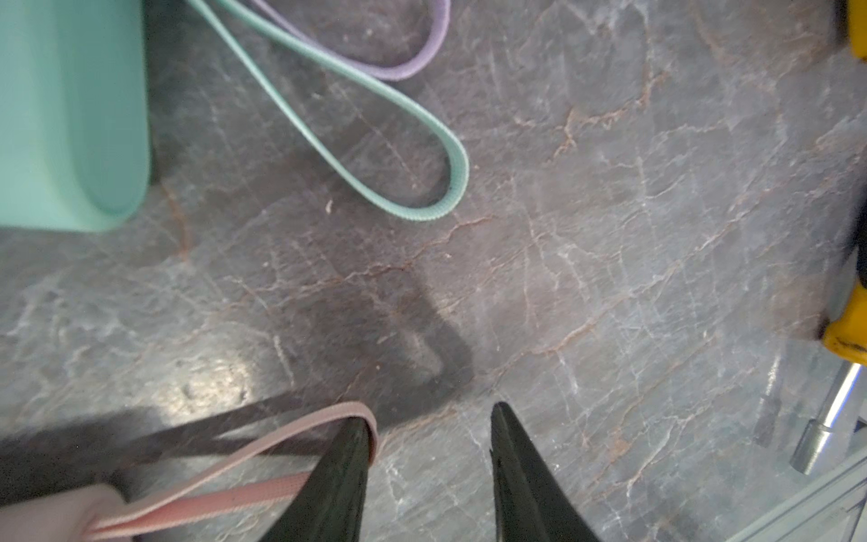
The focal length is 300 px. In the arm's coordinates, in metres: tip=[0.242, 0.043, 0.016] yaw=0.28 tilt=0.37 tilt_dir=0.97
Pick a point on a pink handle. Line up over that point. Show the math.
Pink handle: pixel (160, 511)
Spot straight below the gripper: (420, 413)
Error right in the picture ≈ -0.075 m
Error up in the picture ≈ -0.012 m
Picture right, in the arm's axes = (cos(yaw), sin(yaw)) = (cos(0.28), sin(0.28)) = (0.961, 0.276)
Picture up, in the arm's axes = (-sin(yaw), cos(yaw)) = (-0.276, 0.961)
Move = error right · picture right + error up · picture up = -0.075 · (0.961, 0.276) + (-0.012) · (-0.276, 0.961) = (-0.069, -0.032) m
Goal = tip + move = (0.242, 0.043) + (-0.069, -0.032) = (0.173, 0.011) m
Length of the move = √((-0.069)² + (-0.032)²) = 0.076 m
Lined up before moving (within 0.02 m)? 0.076 ≥ 0.02, so no
